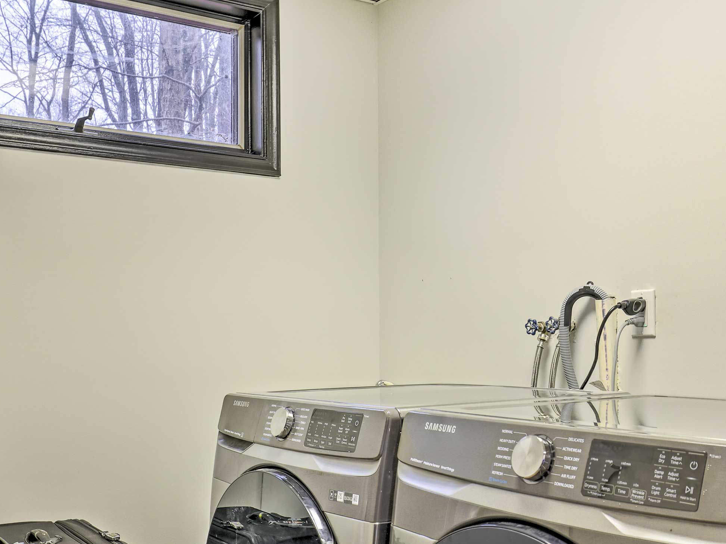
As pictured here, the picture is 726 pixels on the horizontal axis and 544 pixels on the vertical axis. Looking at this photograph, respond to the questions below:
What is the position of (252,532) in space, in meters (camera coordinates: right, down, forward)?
(-0.23, 0.54, 1.76)

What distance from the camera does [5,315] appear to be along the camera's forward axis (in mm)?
2272

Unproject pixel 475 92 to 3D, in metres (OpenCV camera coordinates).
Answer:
(0.33, -0.52, 2.58)

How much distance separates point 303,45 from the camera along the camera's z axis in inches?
112

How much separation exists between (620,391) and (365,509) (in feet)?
2.72

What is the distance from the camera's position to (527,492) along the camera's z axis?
1.19 metres

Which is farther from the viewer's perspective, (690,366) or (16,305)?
(16,305)

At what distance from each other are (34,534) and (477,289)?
1.34m

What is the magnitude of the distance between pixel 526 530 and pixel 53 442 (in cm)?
156

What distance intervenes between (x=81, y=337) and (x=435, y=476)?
1358mm

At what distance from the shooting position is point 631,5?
6.97 ft

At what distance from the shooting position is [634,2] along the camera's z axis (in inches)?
83.4

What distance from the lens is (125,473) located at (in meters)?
2.41

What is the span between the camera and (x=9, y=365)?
226 centimetres

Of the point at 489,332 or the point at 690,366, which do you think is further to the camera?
the point at 489,332

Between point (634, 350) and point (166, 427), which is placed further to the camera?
point (166, 427)

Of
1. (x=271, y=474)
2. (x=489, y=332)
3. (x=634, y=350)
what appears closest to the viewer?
(x=271, y=474)

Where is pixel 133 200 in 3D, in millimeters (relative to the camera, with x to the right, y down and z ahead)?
(-656, -201, 2499)

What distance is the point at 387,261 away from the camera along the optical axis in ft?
9.54

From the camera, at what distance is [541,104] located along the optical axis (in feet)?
7.73

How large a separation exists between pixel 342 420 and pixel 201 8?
162cm

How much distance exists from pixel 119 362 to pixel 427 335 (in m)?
0.93

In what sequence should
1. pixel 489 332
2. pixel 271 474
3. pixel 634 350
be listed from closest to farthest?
pixel 271 474 < pixel 634 350 < pixel 489 332
